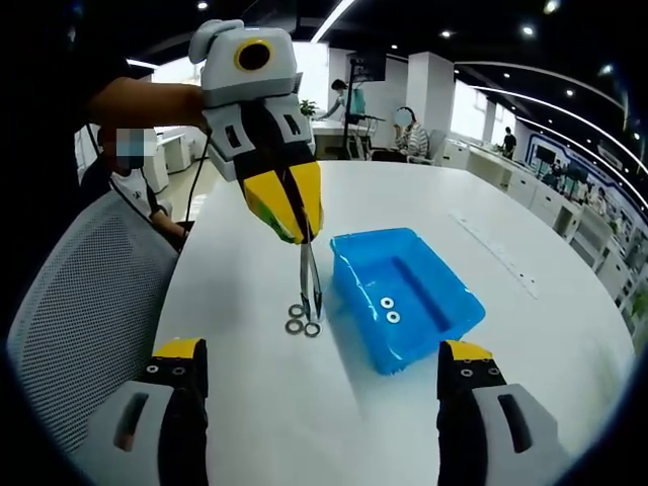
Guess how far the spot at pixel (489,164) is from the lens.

224.3cm

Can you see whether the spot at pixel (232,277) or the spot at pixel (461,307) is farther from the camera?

the spot at pixel (232,277)

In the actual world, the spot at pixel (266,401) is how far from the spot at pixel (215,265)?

20.6cm

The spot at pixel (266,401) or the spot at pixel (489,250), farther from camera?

the spot at pixel (489,250)

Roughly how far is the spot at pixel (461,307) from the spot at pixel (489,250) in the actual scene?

24.5cm

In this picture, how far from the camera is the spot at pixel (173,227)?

72.5cm

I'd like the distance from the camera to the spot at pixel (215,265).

28.3cm

